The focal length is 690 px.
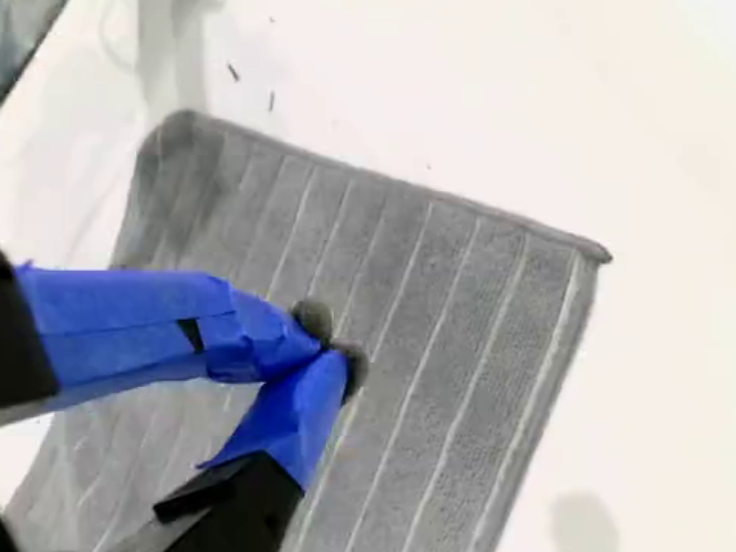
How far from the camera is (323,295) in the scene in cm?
29.1

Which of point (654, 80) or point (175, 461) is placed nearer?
point (654, 80)

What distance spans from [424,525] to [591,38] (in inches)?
7.20

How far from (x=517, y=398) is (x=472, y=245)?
0.190 ft

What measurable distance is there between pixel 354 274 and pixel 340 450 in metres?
0.07

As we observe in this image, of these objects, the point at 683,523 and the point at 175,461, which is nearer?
the point at 683,523

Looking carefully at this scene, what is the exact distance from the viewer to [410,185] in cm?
27.2

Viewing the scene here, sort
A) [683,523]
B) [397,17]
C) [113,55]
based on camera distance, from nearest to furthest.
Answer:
[683,523], [397,17], [113,55]

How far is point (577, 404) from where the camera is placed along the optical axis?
226mm

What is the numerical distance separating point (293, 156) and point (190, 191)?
0.07 meters

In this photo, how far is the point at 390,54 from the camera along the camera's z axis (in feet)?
0.94

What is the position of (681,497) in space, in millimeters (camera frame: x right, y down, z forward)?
(94, 66, 204)

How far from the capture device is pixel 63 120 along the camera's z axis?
1.405 ft

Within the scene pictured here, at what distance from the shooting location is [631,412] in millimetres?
216

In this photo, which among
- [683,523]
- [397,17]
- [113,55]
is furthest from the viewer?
[113,55]

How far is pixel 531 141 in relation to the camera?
0.24 metres

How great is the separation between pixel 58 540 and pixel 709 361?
0.35 meters

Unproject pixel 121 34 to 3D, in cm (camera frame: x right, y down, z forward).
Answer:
(-13.9, -13.7, 40.0)

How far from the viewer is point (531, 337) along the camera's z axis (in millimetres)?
237

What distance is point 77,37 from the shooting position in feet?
1.41

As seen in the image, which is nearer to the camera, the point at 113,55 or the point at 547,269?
the point at 547,269

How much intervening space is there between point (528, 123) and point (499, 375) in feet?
0.30

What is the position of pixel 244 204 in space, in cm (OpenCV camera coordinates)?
(-5.8, -3.3, 32.4)
